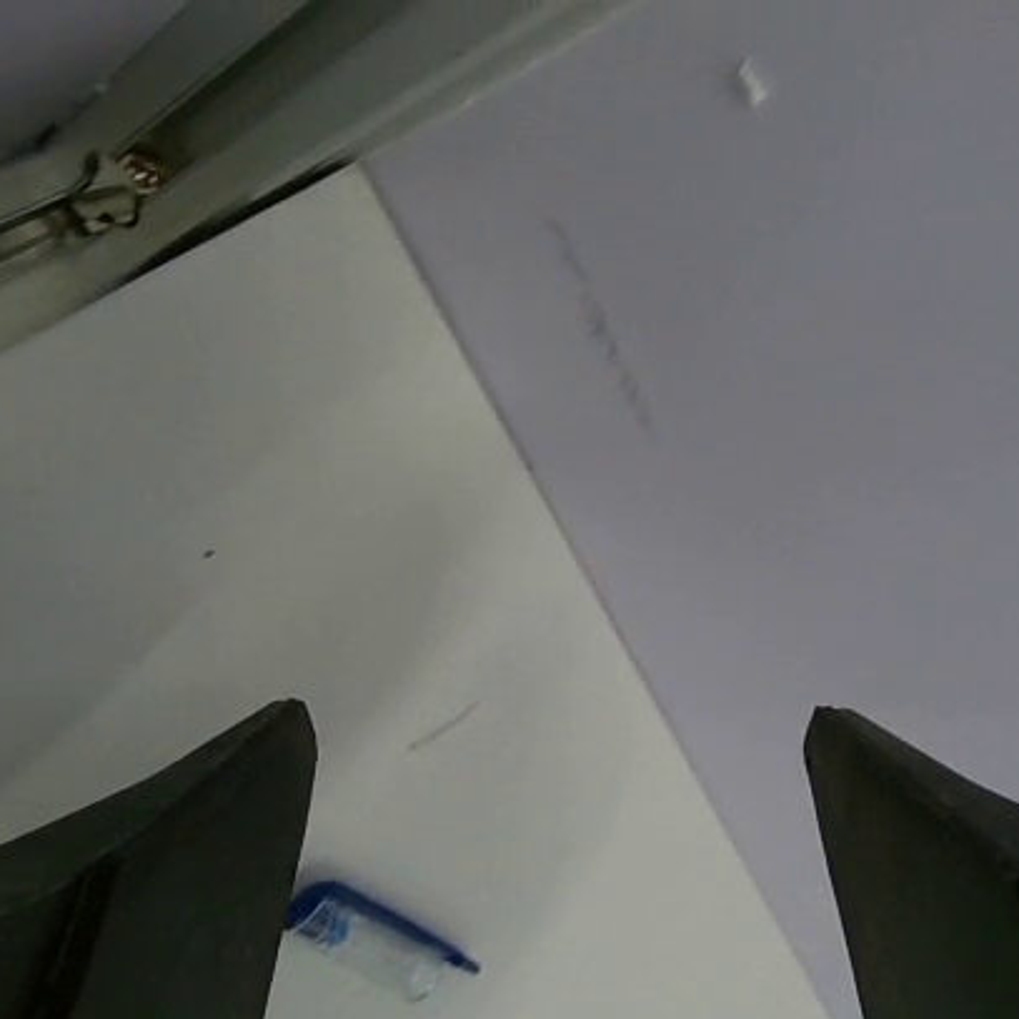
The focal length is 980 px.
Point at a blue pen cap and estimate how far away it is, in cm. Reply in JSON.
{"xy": [376, 940], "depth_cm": 19.5}
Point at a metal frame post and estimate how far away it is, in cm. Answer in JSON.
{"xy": [76, 201], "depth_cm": 16.8}
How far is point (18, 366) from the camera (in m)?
0.153
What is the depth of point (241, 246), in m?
0.184
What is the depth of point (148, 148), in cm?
17.6
